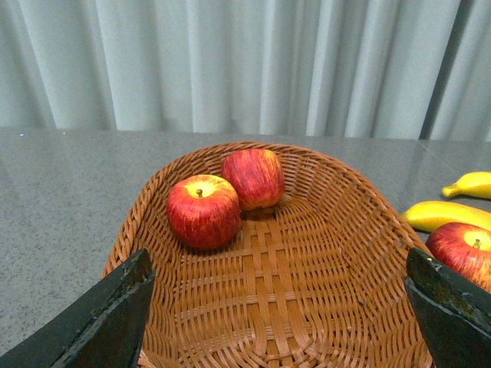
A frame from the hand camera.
Find the gripper displacement, left-right and up-down in the camera view, that aligns it with the wicker basket at column 304, row 291. (Unit: mm)

43 right, 143 down

need to line the fingers up with the yellow banana at column 474, row 184, which way, left or right?

right

Can you tell how far the yellow banana at column 474, row 184 is from the camera, in mm? Digits only.

418

How far in the gripper's pointing direction does the wicker basket at column 304, row 291 lie beyond the fingertips, in mm? Digits only.

109

